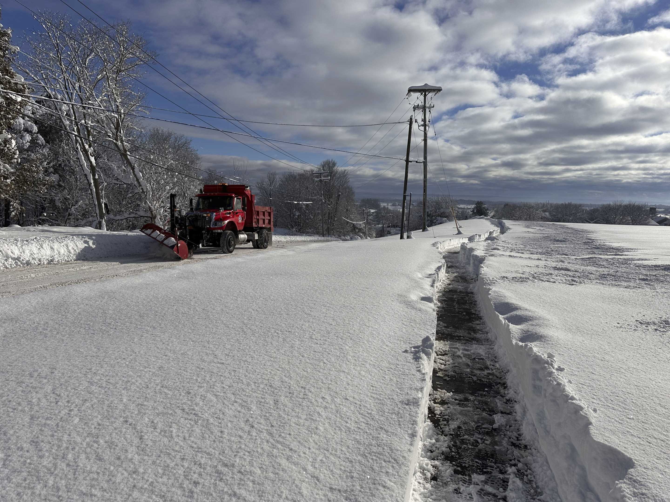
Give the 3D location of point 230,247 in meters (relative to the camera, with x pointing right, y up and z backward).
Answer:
(-4.29, 0.14, -15.05)

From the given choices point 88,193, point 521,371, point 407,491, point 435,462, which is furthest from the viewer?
point 88,193

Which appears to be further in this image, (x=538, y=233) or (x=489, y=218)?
(x=489, y=218)

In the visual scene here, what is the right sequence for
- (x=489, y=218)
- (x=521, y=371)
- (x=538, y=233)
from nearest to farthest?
(x=521, y=371)
(x=538, y=233)
(x=489, y=218)

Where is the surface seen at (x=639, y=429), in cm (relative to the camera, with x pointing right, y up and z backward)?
(217, -128, -261)

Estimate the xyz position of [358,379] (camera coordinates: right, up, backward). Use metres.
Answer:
(0.22, -1.22, -3.47)

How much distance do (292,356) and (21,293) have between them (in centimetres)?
629

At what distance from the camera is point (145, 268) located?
405 inches

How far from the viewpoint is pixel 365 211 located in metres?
62.0

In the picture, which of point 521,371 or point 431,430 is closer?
point 431,430

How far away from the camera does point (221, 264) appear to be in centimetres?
1062

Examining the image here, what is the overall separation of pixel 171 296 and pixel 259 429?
4.62 metres

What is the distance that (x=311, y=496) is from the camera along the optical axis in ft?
6.69

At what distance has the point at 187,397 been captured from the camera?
9.84ft

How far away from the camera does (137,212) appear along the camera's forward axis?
26.2m

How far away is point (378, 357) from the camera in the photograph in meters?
4.02

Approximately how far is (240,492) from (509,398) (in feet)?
9.92

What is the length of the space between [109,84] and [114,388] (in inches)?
963

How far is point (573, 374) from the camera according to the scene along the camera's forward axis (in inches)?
138

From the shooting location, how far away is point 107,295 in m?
6.52

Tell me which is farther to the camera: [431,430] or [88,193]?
[88,193]

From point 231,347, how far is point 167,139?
41.1 metres

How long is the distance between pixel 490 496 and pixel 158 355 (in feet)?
10.8
